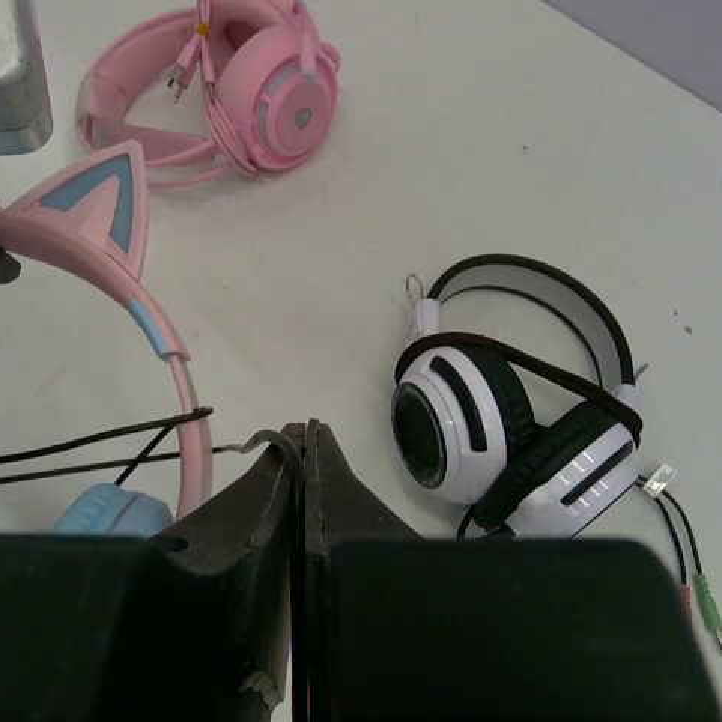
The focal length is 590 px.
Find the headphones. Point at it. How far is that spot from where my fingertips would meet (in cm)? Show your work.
Where the fingertips would meet: at (306, 435), depth ≈ 14.9 cm
Headphones: at (268, 71), depth ≈ 42.1 cm
Ahead = object depth - fingertip depth = 42.1 - 14.9 = 27.2 cm
Right of the fingertips ≈ -3.9 cm
Down from the fingertips ≈ -23.1 cm
Total distance = √(ahead² + right² + down²) = √(27.2² + (-3.9)² + (-23.1)²) = 35.9 cm
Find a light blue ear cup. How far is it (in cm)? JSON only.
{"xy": [109, 510], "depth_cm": 20.9}
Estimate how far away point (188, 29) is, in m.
0.511
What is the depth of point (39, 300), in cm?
45.6
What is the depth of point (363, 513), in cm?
8.8
